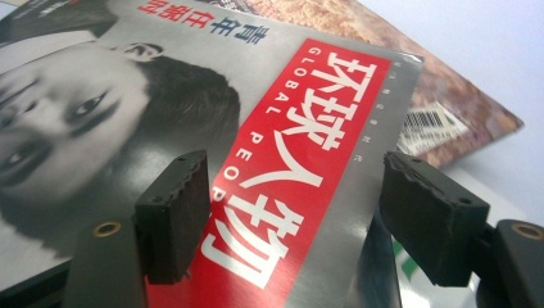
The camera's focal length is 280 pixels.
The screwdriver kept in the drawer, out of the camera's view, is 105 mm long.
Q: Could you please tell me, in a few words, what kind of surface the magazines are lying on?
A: A plain, pale surface
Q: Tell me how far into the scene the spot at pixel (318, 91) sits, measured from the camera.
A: 12.9 centimeters
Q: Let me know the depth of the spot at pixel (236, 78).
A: 14.2 centimeters
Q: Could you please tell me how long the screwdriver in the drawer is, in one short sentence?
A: The screwdriver in the drawer is 105 mm long.
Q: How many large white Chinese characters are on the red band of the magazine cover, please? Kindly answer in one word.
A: Four
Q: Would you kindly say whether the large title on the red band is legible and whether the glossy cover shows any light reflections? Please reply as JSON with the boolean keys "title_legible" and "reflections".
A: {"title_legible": true, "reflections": true}
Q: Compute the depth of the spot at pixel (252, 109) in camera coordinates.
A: 12.2 centimeters
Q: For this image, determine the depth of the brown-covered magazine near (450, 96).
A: 14.0 centimeters
